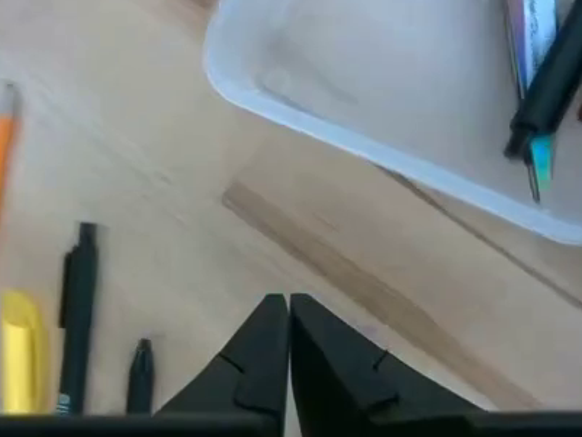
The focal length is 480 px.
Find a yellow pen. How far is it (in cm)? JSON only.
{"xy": [23, 333], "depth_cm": 18.1}
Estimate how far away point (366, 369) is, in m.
0.071
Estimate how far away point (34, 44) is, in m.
0.189
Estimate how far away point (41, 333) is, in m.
0.186
